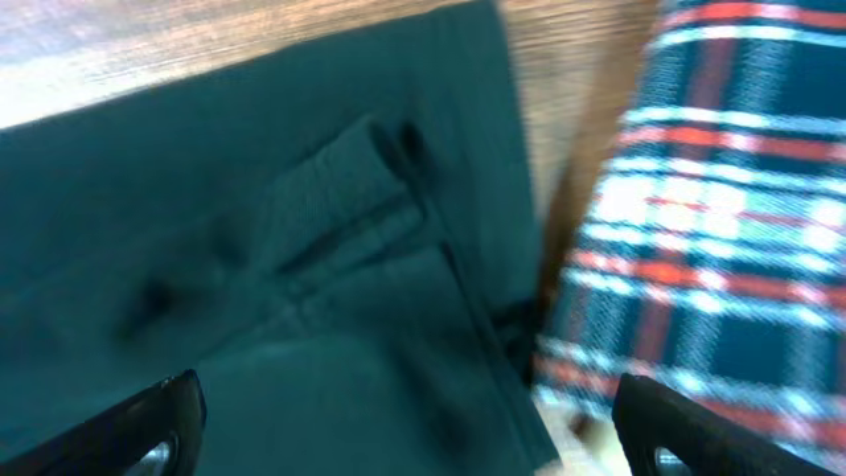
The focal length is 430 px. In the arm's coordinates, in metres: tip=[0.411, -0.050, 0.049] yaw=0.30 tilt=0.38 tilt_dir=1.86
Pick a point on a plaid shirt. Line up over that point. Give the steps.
Plaid shirt: pixel (701, 306)
Spot straight below the gripper: (418, 327)
Gap right in the image ≈ 0.078 m
Gap up in the image ≈ 0.015 m
Image right, in the arm's axes = (cos(yaw), sin(yaw)) = (cos(0.30), sin(0.30)) = (0.955, 0.296)
Image up, in the arm's axes = (-sin(yaw), cos(yaw)) = (-0.296, 0.955)
Move = gap right × image right + gap up × image up = 0.078 × (0.955, 0.296) + 0.015 × (-0.296, 0.955) = (0.070, 0.037) m
Goal = tip + move = (0.411, -0.050) + (0.070, 0.037) = (0.481, -0.013) m
Distance to move = √(0.070² + 0.037²) = 0.079 m
Lined up already (within 0.02 m)? 0.079 ≥ 0.02, so no
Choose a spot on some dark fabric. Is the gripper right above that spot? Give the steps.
Dark fabric: pixel (269, 224)
Spot straight below the gripper: (418, 327)
Gap right in the image ≈ -0.053 m
Gap up in the image ≈ 0.036 m
Image right, in the arm's axes = (cos(yaw), sin(yaw)) = (cos(0.30), sin(0.30)) = (0.955, 0.296)
Image up, in the arm's axes = (-sin(yaw), cos(yaw)) = (-0.296, 0.955)
Move = gap right × image right + gap up × image up = -0.053 × (0.955, 0.296) + 0.036 × (-0.296, 0.955) = (-0.061, 0.019) m
Goal = tip + move = (0.411, -0.050) + (-0.061, 0.019) = (0.350, -0.031) m
Distance to move = √((-0.061)² + 0.019²) = 0.064 m
Lined up (within 0.02 m)? 0.064 ≥ 0.02, so no
